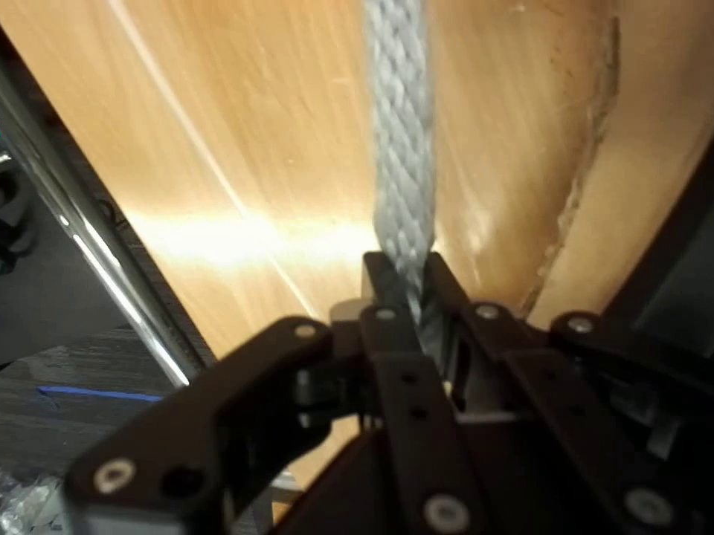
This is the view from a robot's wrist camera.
Q1. Quick one: point (x=424, y=104) nearer the lens than point (x=70, y=73)? Reply YES or NO.
A1. YES.

Q2. Any idea how far point (x=413, y=420) is from point (x=480, y=366), in inches?
A2. 1.6

Q3. What distance is there between point (x=70, y=73) and point (x=133, y=73), in inches?
A3. 1.3

Q4. Checking: how far is point (x=413, y=420) from my camera right now, in inches?
A4. 3.4

Q5. Distance, point (x=500, y=203) to point (x=424, y=104), in inches?
A5. 4.7

